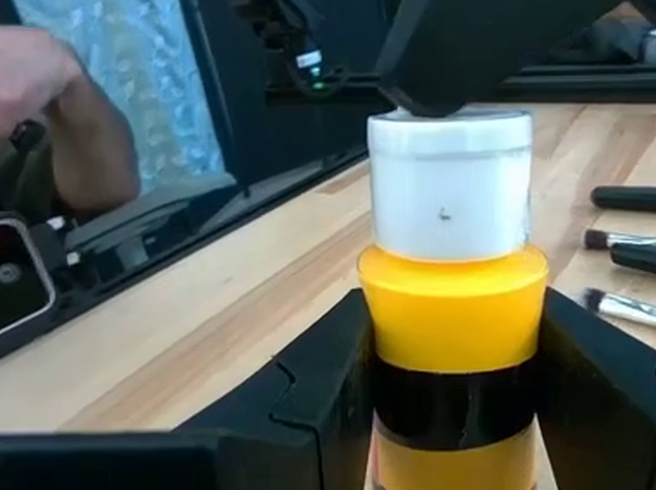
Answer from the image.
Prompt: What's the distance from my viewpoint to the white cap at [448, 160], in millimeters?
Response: Approx. 81 mm.

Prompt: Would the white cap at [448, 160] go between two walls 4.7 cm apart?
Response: Yes.

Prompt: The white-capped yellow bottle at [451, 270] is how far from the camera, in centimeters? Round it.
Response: Approx. 9 cm.

